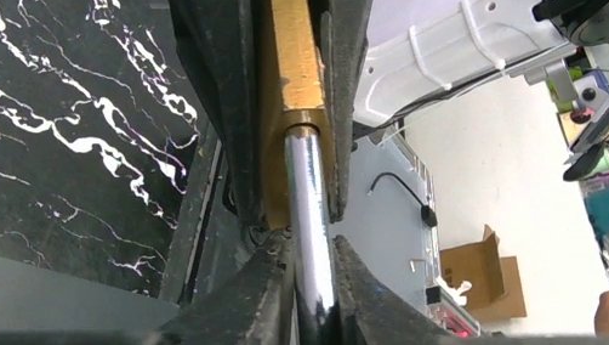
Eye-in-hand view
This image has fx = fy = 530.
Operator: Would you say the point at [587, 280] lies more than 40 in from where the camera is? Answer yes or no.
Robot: Yes.
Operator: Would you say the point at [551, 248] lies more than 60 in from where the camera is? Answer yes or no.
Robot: Yes.
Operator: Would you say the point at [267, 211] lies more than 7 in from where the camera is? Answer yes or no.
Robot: No.
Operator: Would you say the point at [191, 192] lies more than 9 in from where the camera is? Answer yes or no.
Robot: Yes.
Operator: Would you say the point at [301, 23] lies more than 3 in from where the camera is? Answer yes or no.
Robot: Yes.
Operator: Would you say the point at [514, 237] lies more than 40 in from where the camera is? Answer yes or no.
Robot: Yes.
